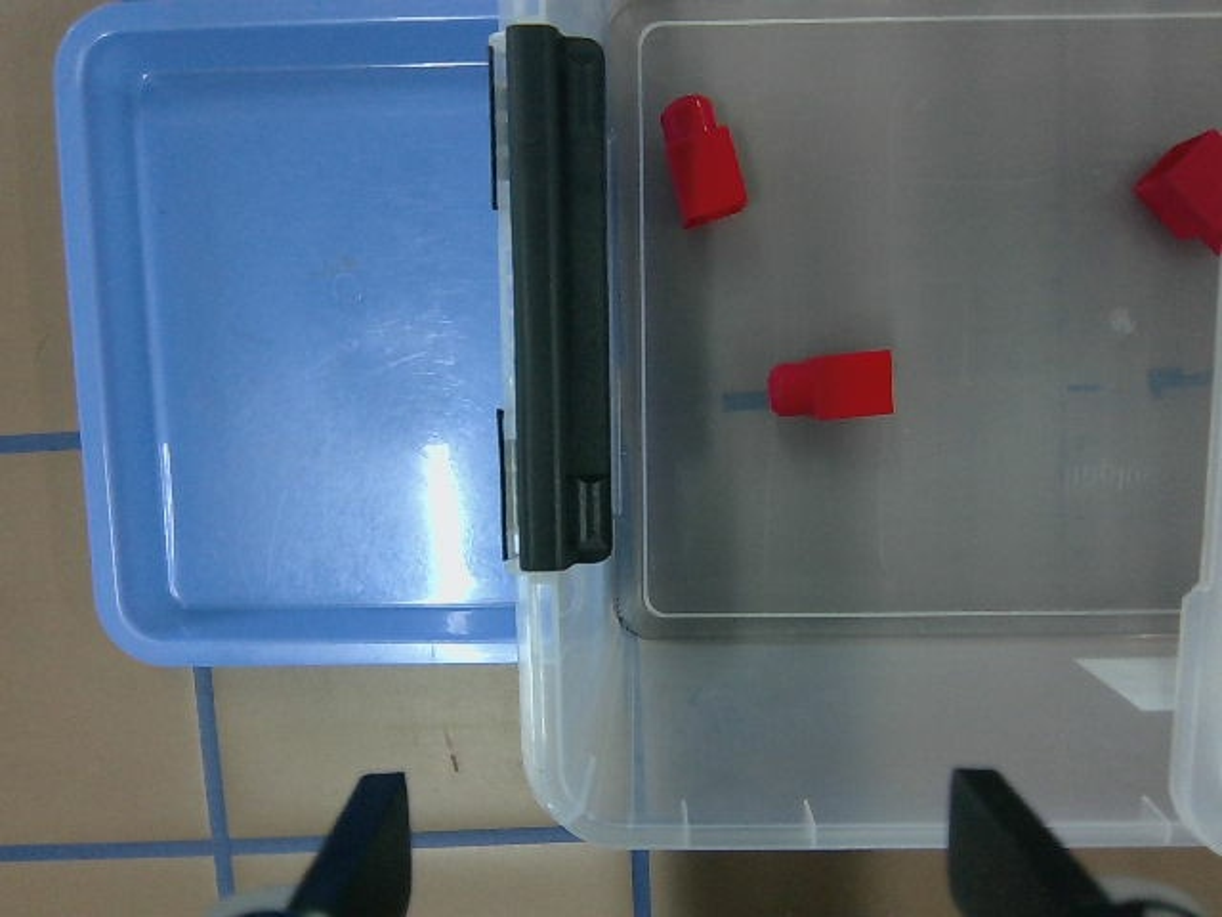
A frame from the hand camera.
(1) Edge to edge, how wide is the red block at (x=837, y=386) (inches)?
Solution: 1.2 inches
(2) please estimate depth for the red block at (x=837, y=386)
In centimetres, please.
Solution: 42.8 centimetres
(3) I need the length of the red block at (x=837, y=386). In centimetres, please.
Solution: 5.8 centimetres
